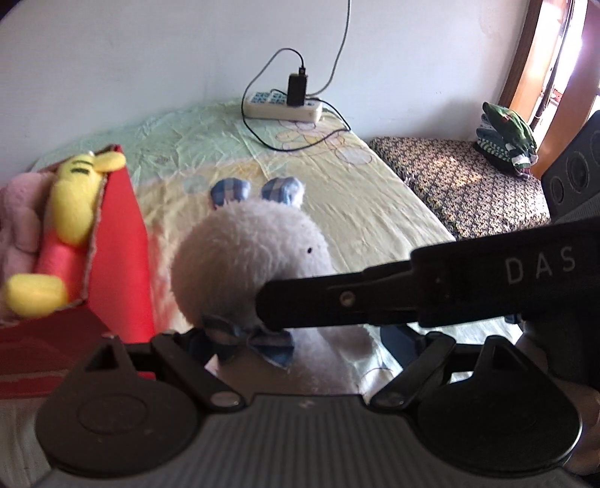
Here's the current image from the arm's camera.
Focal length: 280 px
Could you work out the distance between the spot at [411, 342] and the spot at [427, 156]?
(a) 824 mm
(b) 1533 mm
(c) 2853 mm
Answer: a
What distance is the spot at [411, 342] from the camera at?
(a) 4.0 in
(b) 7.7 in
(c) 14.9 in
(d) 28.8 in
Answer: a
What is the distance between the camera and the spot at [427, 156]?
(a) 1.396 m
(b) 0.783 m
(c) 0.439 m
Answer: b
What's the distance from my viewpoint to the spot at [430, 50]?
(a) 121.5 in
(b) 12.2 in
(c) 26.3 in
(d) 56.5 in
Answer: c
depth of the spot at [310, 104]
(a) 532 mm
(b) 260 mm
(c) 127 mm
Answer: a
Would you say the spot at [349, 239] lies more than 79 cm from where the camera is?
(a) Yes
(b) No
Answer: b
